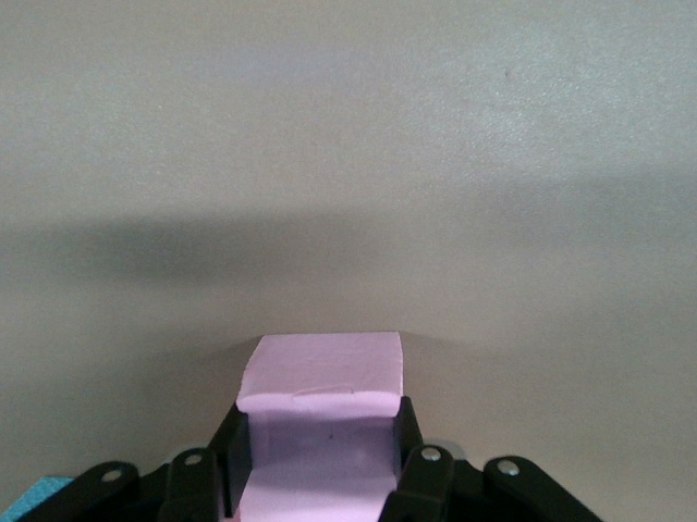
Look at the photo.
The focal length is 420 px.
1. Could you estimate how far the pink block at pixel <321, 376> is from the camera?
Around 14.7 cm.
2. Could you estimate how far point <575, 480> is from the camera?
Around 20.7 cm.
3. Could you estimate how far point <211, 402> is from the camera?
Around 20.1 cm.
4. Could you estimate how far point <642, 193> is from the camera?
Around 17.9 cm.
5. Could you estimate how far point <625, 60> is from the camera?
Around 16.9 cm.
